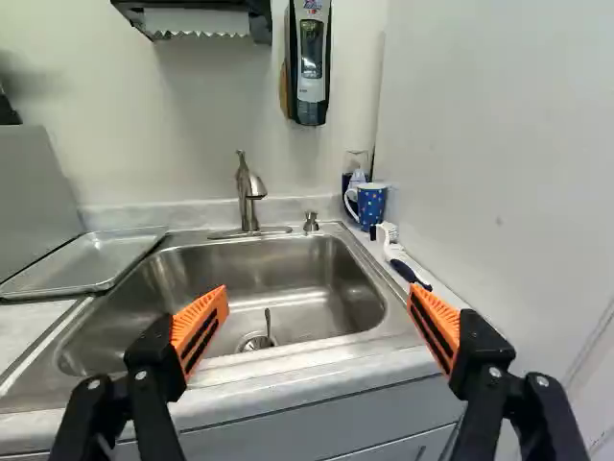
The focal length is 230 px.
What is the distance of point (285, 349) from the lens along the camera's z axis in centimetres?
33.9

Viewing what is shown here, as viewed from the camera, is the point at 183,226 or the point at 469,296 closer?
the point at 469,296

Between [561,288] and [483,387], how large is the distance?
289mm

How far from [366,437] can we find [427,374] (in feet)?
0.474

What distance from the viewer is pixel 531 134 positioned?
0.293 m

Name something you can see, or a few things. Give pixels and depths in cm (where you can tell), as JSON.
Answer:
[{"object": "flat metal tray", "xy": [88, 263], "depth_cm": 55.6}, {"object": "faucet", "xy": [250, 193], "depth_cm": 48.2}, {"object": "soap dispenser", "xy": [309, 67], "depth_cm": 59.1}, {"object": "sink", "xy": [264, 288], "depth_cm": 73.1}, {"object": "spotted blue mug", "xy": [371, 205], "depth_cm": 68.4}, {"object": "brush", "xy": [401, 257]}]

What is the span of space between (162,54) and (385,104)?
24.42 inches

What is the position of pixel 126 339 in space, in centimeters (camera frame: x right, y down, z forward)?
(-39.3, 20.3, 46.9)

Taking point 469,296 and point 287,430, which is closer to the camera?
point 287,430

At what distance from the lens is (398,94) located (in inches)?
23.44

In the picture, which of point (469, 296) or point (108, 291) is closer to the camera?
point (469, 296)

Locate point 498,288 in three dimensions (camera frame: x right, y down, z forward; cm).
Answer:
(28.9, 7.5, 36.1)

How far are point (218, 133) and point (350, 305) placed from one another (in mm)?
639

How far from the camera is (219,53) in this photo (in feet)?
2.025

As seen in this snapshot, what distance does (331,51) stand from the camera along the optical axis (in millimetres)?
656

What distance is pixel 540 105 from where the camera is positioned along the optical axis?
10.98 inches

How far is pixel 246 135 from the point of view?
0.715 metres

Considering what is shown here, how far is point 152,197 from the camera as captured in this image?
0.727 m
